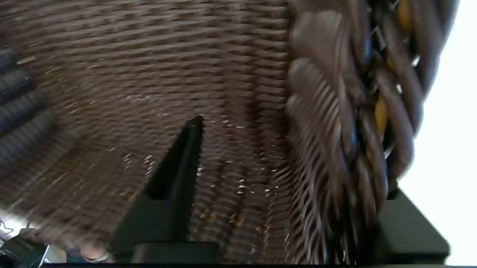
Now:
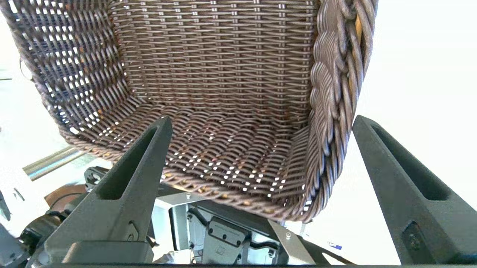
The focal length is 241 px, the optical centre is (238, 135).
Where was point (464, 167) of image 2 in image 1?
[466, 181]
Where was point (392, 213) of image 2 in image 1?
on the gripper
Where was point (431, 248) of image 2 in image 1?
on the gripper
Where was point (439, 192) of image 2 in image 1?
on the gripper
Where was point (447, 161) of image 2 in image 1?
[446, 174]
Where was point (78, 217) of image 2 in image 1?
on the gripper
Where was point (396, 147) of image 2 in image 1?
on the gripper
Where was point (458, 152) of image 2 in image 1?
[459, 165]
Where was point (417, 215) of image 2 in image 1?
on the gripper
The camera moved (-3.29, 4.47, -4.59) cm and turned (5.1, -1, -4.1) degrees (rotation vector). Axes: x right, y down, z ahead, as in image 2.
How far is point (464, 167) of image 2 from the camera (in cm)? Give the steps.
Same point in image 1: (466, 181)
Lens distortion: small
Corrected for the turn = (466, 181) rotated by (-5.1, 1, 4.1) degrees = (475, 222)
Parallax in y = 222 - 167 = 55 px
Pixels from centre = 222 - 135 = 87 px
Depth = (focal length * move down - pixels from centre * move ahead) / parallax = (241 * 4.47 - 87 * (-4.59)) / 55 = (1077.27 - (-399.33)) / 55 = 1476.6 / 55 = 26.8 cm
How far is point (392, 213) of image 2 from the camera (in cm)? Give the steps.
Same point in image 1: it moves with the camera, so can't triangulate
Depth ~ 9.5 cm
